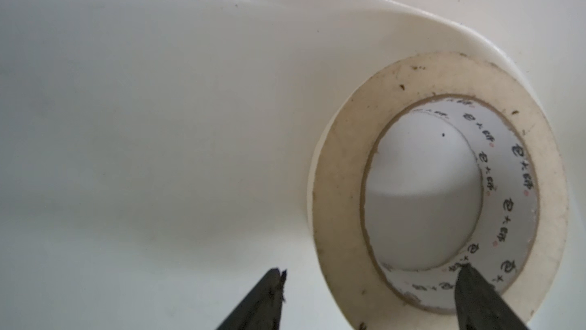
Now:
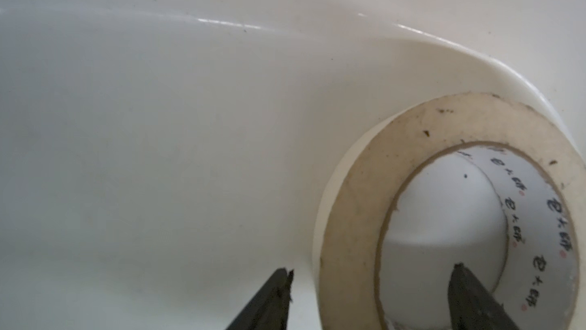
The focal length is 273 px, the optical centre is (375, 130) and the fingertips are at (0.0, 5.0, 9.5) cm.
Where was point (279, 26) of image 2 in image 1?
out of view
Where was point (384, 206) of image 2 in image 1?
[367, 149]
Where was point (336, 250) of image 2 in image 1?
[327, 187]
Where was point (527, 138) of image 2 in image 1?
[491, 91]
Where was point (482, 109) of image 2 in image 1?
[451, 66]
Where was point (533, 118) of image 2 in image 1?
[497, 73]
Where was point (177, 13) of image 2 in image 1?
out of view
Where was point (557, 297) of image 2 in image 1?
[522, 230]
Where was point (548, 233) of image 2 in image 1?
[514, 177]
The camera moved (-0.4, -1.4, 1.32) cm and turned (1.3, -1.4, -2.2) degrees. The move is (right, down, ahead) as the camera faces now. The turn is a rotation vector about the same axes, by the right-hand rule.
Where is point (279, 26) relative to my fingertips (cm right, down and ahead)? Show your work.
Same point in image 1: out of view, so can't triangulate
Depth ≈ 10.8 cm
Right of the camera ≈ -3.8 cm
Down from the camera ≈ -3.9 cm
Offset = (right, down, depth) − fingertips = (-3.8, -3.9, 10.8) − (0.0, 5.0, 9.5) = (-3.8, -8.9, 1.3) cm
Is that point where the fingertips would close? no
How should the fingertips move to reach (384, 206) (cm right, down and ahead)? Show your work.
Same point in image 1: (367, 149)
Lens distortion: small
Without the rotation = (367, 149) rotated by (-1.3, 1.4, 2.2) degrees = (373, 155)
Shift in y = 155 − 206 = -51 px
Pixels from centre = 155 − 130 = 25 px
Depth = (focal length × move down − pixels from centre × move ahead) ÷ shift = (273 × (-1.4) − 25 × 1.32) ÷ (-51) = (-382.2 − 33) ÷ (-51) = -415.2 ÷ (-51) = 8.1 cm
Right of the camera ≈ 0.3 cm
Down from the camera ≈ 2.1 cm
Offset = (right, down, depth) − fingertips = (0.3, 2.1, 8.1) − (0.0, 5.0, 9.5) = (0.3, -2.9, -1.4) cm
Is that point where the fingertips would close? no
